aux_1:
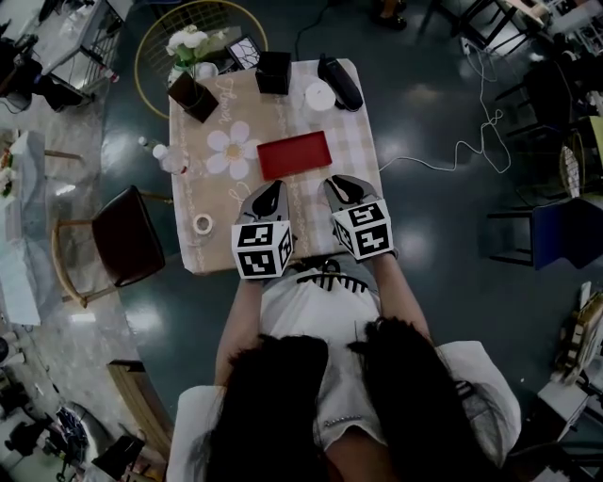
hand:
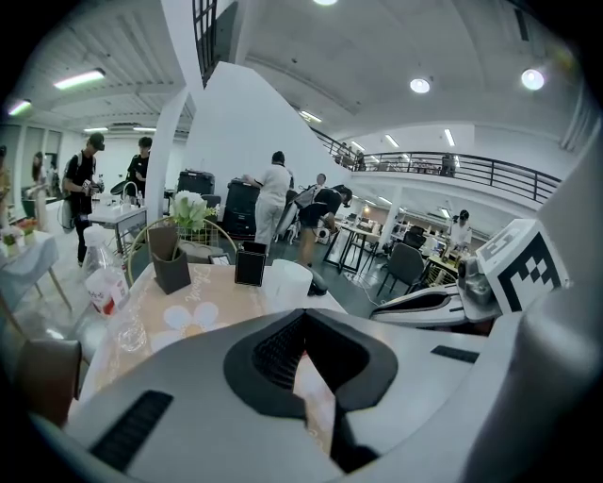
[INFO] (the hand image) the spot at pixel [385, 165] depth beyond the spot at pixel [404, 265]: 285 cm
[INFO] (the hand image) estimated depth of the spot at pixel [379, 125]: 355 cm
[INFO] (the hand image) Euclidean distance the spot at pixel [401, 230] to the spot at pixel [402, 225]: 17 cm
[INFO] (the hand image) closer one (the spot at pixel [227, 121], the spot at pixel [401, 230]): the spot at pixel [227, 121]
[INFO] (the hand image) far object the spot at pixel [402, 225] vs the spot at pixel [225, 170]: the spot at pixel [402, 225]
